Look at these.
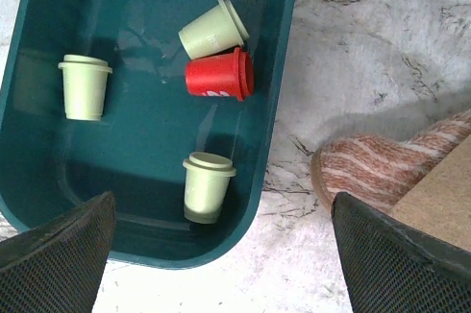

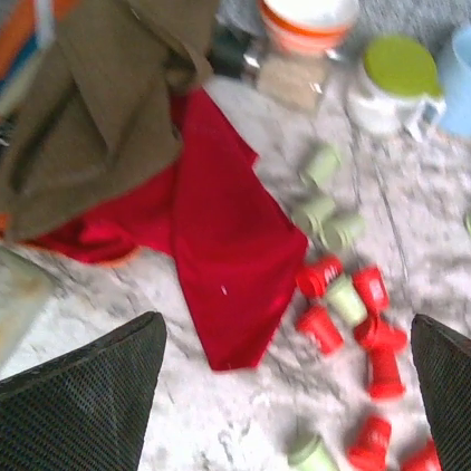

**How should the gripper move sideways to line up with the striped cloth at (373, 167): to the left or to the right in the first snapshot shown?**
right

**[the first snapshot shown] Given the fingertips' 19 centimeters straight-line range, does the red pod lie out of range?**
no

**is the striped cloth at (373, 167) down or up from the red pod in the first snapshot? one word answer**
down

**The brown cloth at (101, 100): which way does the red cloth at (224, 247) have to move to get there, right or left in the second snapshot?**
left

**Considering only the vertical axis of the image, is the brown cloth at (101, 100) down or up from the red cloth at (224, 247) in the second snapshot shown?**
up

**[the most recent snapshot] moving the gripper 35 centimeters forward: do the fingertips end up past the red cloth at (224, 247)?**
yes

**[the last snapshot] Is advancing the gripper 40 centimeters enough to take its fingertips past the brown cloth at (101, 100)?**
yes

